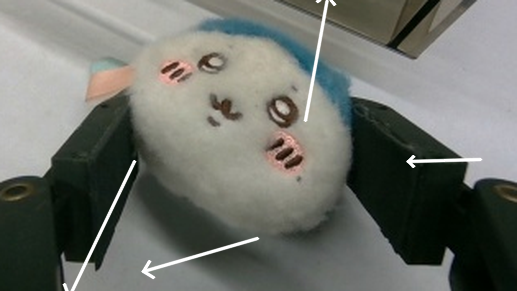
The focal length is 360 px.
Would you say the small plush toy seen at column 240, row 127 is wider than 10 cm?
No.
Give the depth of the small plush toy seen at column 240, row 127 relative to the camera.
Approx. 7.4 cm.
